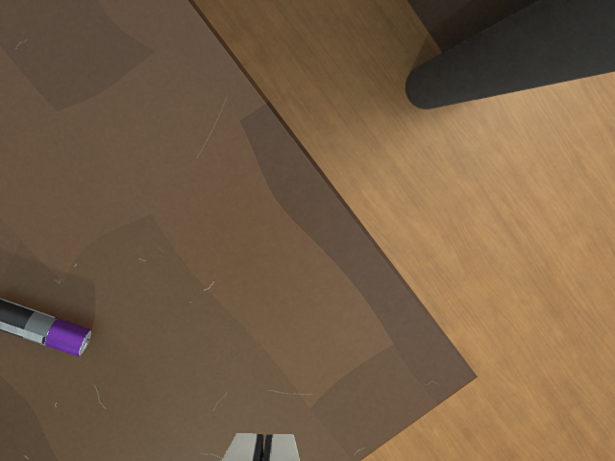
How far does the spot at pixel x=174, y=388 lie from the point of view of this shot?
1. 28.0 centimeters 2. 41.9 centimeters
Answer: 1. 28.0 centimeters
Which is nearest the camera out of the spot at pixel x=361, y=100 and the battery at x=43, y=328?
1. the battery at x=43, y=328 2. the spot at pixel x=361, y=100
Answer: 1. the battery at x=43, y=328
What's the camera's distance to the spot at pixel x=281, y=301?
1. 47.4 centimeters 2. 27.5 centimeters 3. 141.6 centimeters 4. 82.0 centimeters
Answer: 2. 27.5 centimeters
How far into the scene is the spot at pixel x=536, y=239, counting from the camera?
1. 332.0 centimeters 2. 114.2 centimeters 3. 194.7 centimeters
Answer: 2. 114.2 centimeters
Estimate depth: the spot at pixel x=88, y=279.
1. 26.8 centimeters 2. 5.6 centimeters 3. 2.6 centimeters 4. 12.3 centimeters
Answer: 1. 26.8 centimeters
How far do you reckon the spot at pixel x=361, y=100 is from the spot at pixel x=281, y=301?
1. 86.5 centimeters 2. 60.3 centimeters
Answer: 1. 86.5 centimeters
